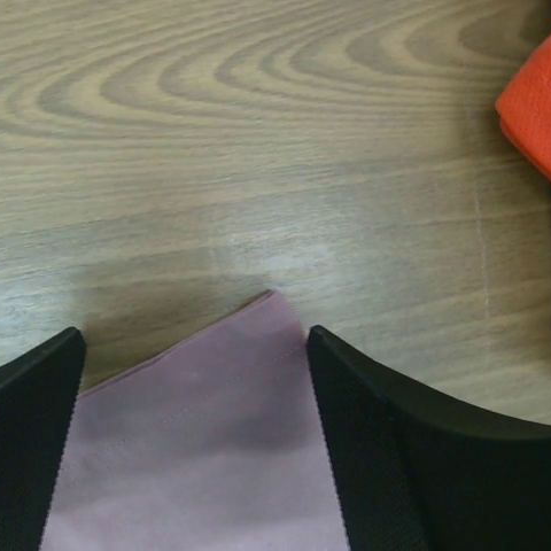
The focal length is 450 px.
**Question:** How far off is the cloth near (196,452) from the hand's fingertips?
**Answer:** Around 0.042 m, I'd say.

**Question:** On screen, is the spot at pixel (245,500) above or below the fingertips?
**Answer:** The spot at pixel (245,500) appears below the fingertips in the camera image.

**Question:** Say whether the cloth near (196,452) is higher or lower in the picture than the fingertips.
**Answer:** In the picture, the cloth near (196,452) appears lower than the fingertips.

